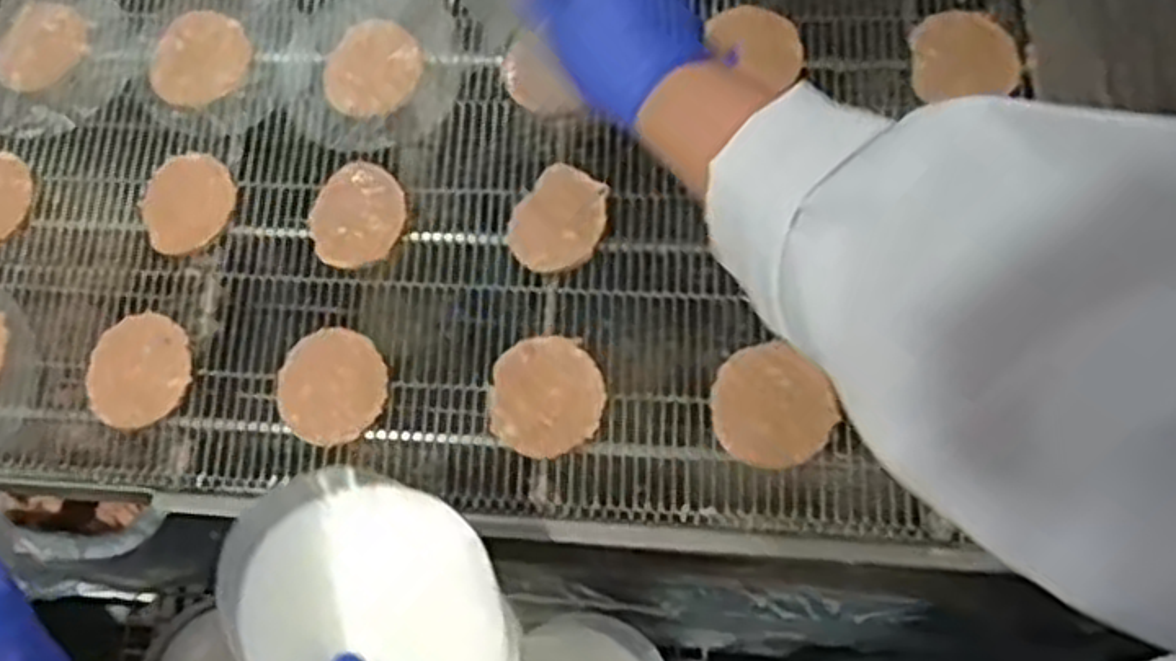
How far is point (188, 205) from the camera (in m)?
0.703
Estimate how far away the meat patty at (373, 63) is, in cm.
71.7
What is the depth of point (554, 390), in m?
0.625
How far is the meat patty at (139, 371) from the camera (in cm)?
66.8
